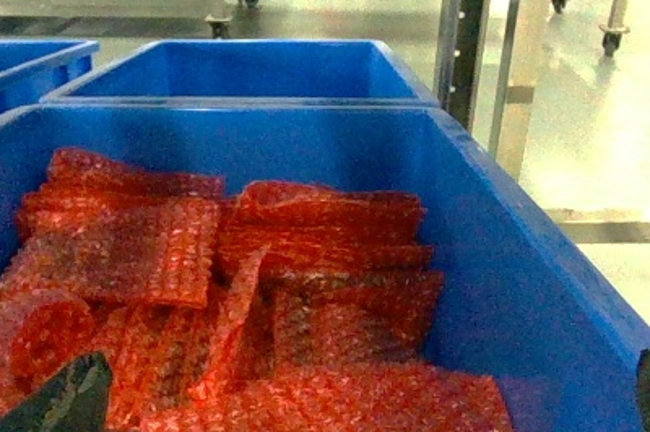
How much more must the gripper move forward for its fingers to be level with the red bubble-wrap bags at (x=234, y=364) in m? Estimated 0.176 meters.
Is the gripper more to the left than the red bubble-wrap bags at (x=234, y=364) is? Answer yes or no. no
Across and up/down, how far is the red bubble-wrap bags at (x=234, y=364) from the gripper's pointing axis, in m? Go 0.049 meters left and 0.153 meters down.
